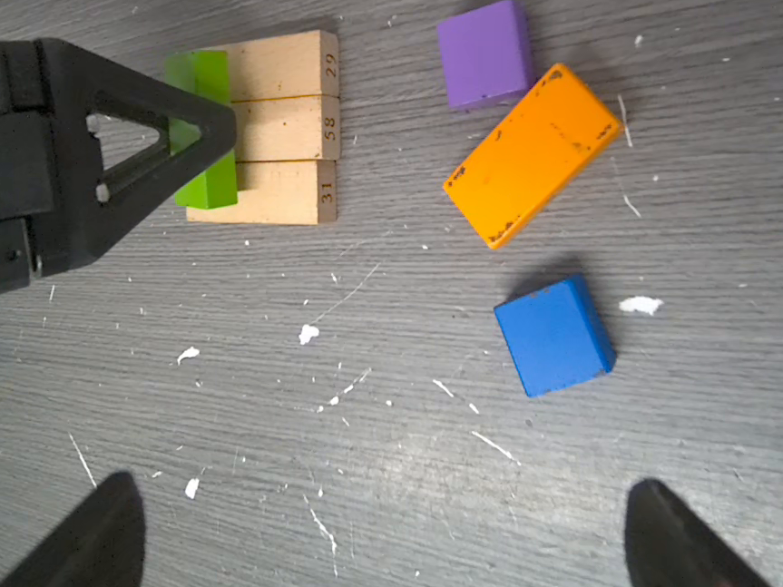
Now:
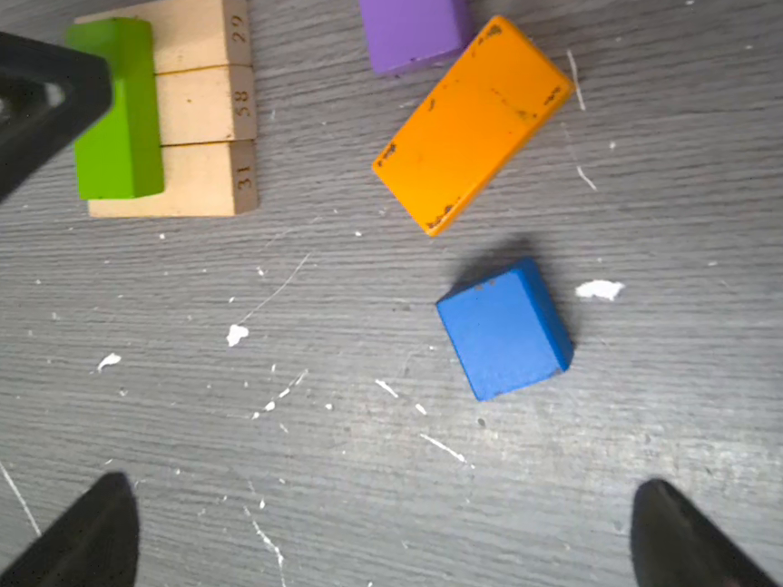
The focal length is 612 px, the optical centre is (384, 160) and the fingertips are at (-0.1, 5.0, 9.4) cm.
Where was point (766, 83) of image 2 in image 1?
out of view
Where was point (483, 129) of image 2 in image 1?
[543, 157]
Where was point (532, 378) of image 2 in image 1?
[576, 383]
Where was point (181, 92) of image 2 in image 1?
[277, 116]
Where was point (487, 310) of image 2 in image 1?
[540, 318]
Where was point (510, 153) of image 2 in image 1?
[566, 180]
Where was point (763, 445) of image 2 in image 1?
out of view
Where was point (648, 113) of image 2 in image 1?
[687, 152]
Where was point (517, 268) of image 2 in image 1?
[568, 282]
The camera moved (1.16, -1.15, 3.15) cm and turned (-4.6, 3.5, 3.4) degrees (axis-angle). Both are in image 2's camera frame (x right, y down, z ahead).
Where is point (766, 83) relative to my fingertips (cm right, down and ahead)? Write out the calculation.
Same point in image 1: out of view, so can't triangulate
Depth ≈ 15.5 cm
Right of the camera = (x − centre x) × depth / focal length = (766 − 384) × 15.5 / 612 = 9.7 cm
Down from the camera = (y − centre y) × depth / focal length = (83 − 160) × 15.5 / 612 = -2.0 cm
Offset = (right, down, depth) − fingertips = (9.7, -2.0, 15.5) − (-0.1, 5.0, 9.4) = (9.8, -7.0, 6.1) cm
If I closed now, would that point be between the fingertips? no
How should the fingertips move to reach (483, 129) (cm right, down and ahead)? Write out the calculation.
Same point in image 1: (543, 157)
Lens distortion: small
With the camera's turn undone = (543, 157) rotated by (4.6, -3.5, -3.4) degrees = (502, 100)
Shift in y = 100 − 129 = -29 px
Pixels from centre = 100 − 160 = -60 px
Depth = (focal length × move down − pixels from centre × move ahead) / shift = (612 × (-1.15) − (-60) × 3.15) / (-29) = (-703.8 − (-189)) / (-29) = -514.8 / (-29) = 17.8 cm
Right of the camera = (x − centre x) × depth / focal length = (483 − 384) × 17.8 / 612 = 2.9 cm
Down from the camera = (y − centre y) × depth / focal length = (129 − 160) × 17.8 / 612 = -0.9 cm
Offset = (right, down, depth) − fingertips = (2.9, -0.9, 17.8) − (-0.1, 5.0, 9.4) = (3.0, -5.9, 8.4) cm
If I closed now, would that point be between the fingertips? no
